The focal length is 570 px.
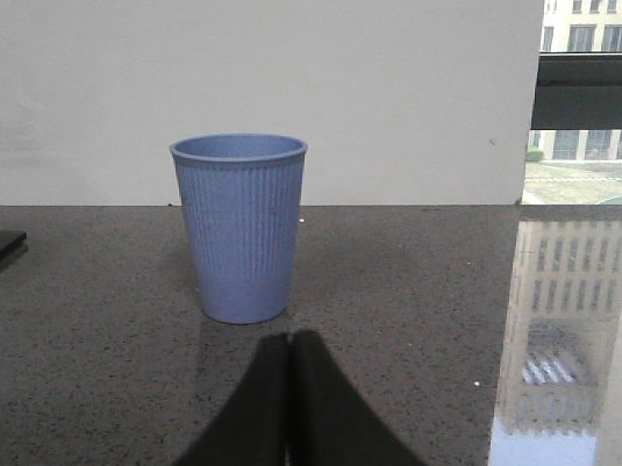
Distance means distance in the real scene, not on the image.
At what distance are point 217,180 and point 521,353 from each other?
19.4cm

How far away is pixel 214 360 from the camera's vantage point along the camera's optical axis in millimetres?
313

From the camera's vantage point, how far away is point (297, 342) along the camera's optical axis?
0.342ft

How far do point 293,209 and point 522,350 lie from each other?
0.15 meters

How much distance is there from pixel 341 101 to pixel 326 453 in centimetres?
51.1

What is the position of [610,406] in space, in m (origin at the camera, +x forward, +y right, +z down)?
(0.282, 0.144, 0.083)

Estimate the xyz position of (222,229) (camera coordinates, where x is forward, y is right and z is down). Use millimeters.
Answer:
(315, -49, -2)

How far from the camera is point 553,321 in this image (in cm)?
36.2

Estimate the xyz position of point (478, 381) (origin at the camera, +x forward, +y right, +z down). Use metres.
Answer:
(0.299, 0.086, 0.077)

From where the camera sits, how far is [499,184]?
1.914ft

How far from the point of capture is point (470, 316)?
0.36 metres

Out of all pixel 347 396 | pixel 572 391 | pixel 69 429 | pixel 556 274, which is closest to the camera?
pixel 347 396

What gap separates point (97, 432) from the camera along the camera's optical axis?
0.26 metres

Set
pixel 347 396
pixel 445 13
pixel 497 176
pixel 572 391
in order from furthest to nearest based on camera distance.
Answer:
1. pixel 497 176
2. pixel 445 13
3. pixel 572 391
4. pixel 347 396

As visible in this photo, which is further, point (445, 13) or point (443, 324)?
point (445, 13)

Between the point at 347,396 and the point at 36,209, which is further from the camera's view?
the point at 36,209

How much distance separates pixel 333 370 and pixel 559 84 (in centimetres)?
88.3

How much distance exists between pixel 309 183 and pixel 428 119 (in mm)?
133

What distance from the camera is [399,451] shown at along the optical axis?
68 millimetres

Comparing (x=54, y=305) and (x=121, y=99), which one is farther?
(x=121, y=99)

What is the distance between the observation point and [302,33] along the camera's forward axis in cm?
53.4

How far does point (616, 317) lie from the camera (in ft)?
1.21

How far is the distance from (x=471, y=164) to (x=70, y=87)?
40.4 centimetres
